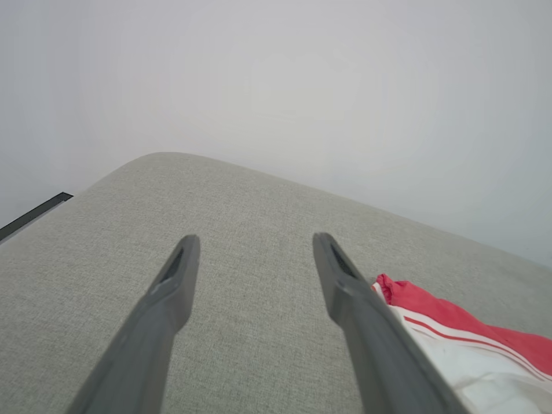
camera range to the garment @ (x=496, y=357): 24 centimetres
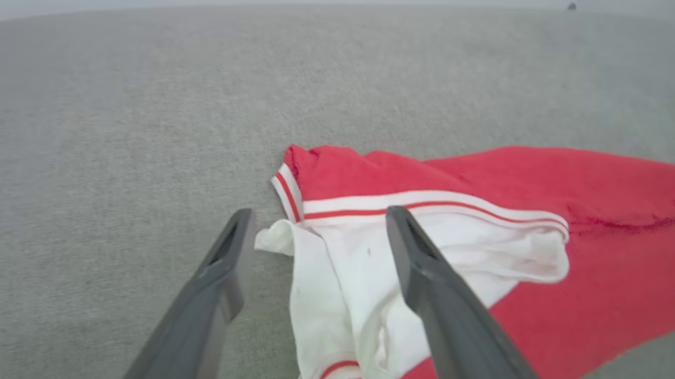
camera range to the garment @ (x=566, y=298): 22 centimetres
